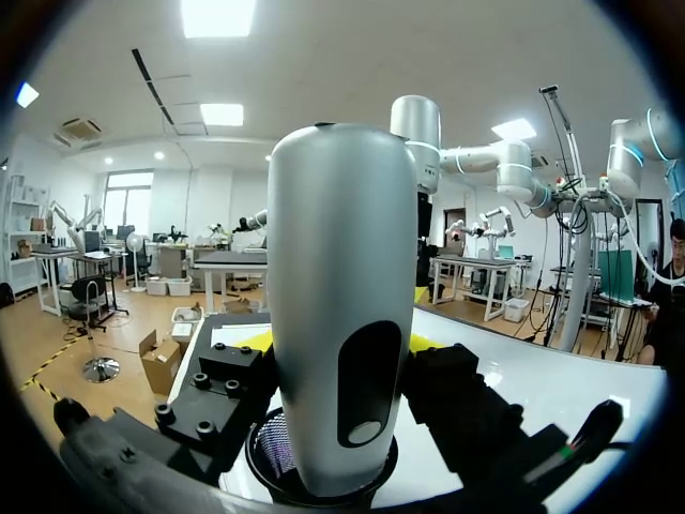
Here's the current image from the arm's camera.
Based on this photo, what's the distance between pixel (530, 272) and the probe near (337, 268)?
Around 5.9 m
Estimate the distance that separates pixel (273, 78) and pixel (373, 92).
Around 1.1 m
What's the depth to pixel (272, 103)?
Around 2.3 m
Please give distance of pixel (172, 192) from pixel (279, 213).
Around 5.6 m
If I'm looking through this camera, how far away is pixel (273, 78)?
Around 1.8 m
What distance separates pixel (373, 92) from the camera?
Around 2.1 m
